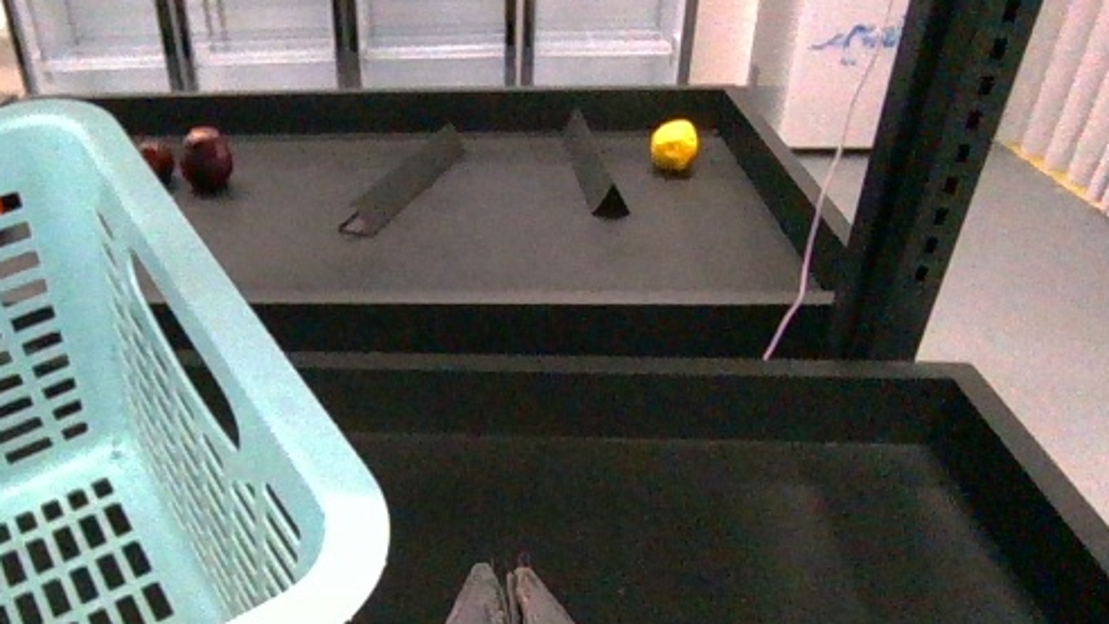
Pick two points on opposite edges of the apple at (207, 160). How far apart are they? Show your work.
Real size ≈ 9.4 cm
Edge pixels: (207, 127), (207, 192)
Apparent size = 192 − 127 = 65 px
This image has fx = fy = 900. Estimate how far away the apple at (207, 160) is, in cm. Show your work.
Distance = focal length × real size ÷ apparent size = 900 × 9.4 ÷ 65 = 130.2 cm
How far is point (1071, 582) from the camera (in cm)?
60.0
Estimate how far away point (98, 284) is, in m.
0.423
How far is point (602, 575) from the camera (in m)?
0.663
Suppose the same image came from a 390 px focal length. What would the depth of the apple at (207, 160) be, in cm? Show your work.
Distance = focal length × real size ÷ apparent size = 390 × 9.4 ÷ 65 = 56.4 cm
